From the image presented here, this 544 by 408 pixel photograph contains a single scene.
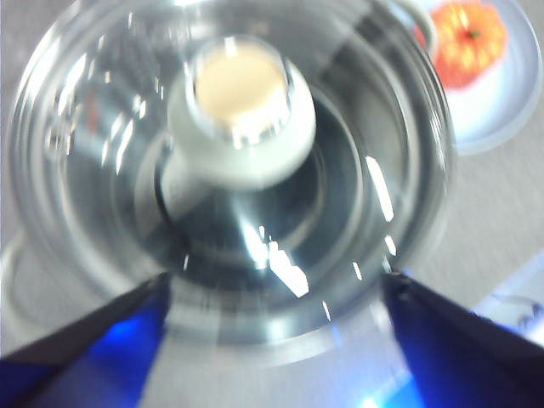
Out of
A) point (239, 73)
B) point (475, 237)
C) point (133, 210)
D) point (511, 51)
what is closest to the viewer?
point (239, 73)

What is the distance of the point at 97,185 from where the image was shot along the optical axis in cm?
25.2

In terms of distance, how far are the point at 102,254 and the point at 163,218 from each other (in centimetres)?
9.4

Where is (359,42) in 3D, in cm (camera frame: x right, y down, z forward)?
(5.1, -10.3, 24.7)

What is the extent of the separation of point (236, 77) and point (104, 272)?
128 millimetres

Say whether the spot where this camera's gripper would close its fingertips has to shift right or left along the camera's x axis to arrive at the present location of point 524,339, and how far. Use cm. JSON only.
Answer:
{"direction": "right", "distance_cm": 4.1}

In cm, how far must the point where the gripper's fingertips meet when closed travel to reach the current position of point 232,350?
10.1

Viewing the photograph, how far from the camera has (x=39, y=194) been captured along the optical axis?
0.684ft

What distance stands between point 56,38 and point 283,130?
0.145 m

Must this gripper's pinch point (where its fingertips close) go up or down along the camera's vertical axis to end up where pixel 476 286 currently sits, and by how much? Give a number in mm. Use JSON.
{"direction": "down", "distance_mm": 48}

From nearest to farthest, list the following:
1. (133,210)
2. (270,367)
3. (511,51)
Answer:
(133,210) < (270,367) < (511,51)

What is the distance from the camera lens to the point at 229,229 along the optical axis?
32.3 centimetres

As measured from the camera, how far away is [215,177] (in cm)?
18.2

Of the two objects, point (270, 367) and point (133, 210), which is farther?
point (270, 367)

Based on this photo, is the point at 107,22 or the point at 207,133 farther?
the point at 107,22

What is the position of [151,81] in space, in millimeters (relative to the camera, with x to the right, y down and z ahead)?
(-91, -89, 279)

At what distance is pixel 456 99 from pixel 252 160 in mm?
289

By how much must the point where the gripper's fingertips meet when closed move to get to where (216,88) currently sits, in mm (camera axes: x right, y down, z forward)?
(-26, -75, 27)

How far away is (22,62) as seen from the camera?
36.6cm

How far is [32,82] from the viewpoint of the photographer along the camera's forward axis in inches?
8.34

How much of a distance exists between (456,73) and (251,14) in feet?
0.625

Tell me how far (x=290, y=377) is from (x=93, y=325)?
0.283 metres

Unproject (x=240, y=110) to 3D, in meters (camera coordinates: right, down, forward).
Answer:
(-0.015, -0.039, 0.159)

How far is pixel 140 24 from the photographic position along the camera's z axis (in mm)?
240

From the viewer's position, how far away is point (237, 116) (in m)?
0.158

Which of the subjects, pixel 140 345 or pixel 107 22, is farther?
pixel 107 22

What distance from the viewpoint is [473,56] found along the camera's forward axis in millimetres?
332
